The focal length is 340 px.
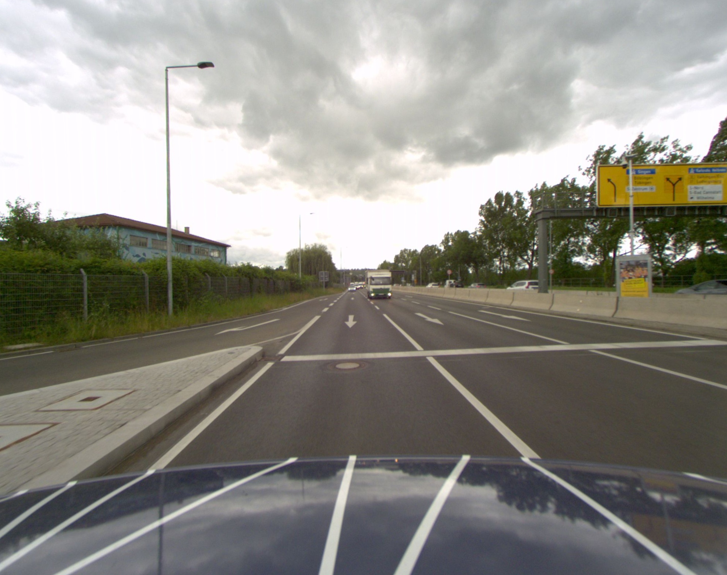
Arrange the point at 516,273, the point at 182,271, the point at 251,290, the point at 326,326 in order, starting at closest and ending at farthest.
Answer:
the point at 326,326
the point at 182,271
the point at 251,290
the point at 516,273

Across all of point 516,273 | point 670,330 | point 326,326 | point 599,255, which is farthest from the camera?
point 516,273

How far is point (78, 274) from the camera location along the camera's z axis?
11470 millimetres

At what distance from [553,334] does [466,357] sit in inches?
192

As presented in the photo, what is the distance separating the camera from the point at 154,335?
11957 mm

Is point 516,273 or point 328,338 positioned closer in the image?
point 328,338

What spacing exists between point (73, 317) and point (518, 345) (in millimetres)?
14678

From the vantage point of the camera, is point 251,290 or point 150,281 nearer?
point 150,281

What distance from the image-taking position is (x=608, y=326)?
39.8 feet

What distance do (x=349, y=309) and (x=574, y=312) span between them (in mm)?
12593

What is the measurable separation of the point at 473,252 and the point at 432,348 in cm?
6308

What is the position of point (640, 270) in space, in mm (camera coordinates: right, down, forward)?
(10306, -627, 12872)

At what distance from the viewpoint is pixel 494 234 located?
66.4 meters

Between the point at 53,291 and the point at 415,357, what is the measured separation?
11.9 meters

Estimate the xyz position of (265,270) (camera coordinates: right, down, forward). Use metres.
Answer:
(-10.09, -1.70, 34.11)

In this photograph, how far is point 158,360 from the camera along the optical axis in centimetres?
829

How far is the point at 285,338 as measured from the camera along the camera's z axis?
11.0 metres

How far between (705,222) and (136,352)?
37176 millimetres

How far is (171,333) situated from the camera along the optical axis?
1255cm

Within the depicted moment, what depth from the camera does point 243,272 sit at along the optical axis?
82.0ft

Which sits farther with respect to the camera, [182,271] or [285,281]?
[285,281]

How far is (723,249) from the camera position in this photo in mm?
32819

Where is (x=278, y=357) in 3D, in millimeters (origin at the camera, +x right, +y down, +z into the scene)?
(-2044, 1676, 7989)
